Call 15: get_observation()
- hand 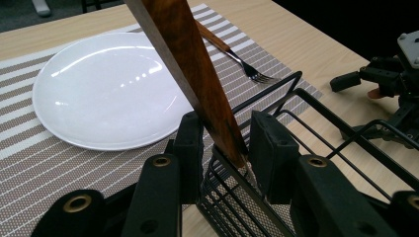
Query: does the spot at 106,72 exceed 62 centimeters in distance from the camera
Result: No.
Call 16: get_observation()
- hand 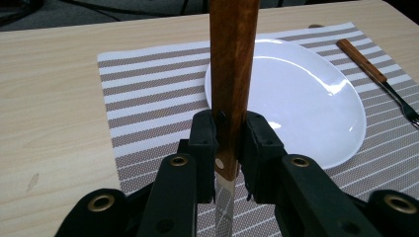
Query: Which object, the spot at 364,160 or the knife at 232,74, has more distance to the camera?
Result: spot at 364,160
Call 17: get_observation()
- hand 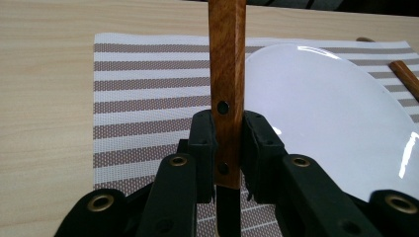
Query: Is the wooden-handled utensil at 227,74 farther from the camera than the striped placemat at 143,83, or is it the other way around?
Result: striped placemat
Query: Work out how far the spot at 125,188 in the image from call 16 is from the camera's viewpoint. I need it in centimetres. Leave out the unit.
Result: 19.4
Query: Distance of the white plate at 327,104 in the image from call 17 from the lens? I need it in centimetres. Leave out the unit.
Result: 22.6
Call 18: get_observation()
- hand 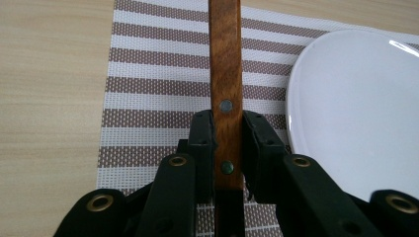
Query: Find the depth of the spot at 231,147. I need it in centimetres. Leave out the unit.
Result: 9.1
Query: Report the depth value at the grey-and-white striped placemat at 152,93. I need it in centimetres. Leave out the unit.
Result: 13.5
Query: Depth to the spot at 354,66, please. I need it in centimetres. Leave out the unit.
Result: 18.1
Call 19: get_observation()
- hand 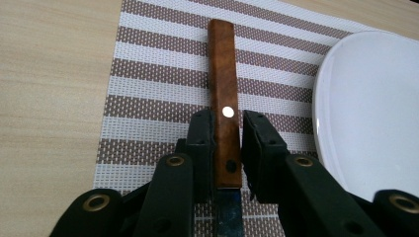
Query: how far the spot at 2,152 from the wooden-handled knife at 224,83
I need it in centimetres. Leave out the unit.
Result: 9.6
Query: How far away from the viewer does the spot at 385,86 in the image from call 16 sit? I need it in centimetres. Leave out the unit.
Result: 31.1
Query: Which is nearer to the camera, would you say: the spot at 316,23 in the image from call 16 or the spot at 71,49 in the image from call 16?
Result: spot at 71,49 in the image from call 16
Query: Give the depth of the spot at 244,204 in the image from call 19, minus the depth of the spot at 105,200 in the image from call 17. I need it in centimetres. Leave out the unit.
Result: 4.5
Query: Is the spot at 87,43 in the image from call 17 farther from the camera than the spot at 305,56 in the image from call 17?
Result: No.
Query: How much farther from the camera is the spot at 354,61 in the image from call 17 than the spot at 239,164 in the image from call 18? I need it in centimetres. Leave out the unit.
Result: 19.5
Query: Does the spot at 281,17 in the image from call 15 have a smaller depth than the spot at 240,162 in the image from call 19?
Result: No.
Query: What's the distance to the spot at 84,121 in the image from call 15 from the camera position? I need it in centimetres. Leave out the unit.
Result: 24.5
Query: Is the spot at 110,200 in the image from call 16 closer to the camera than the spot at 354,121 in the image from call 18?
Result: Yes.
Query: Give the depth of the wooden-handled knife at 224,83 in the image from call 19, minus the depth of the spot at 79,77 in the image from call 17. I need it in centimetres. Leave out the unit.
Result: -8.6
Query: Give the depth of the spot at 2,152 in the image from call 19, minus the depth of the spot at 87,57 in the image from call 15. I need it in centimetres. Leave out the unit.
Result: -21.5
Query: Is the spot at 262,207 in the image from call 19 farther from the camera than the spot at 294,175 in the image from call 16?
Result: Yes.
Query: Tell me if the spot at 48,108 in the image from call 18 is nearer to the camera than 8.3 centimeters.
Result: No.
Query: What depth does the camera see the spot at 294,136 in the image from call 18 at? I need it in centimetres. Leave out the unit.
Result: 12.6
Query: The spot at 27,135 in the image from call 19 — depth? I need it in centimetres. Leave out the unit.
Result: 9.0
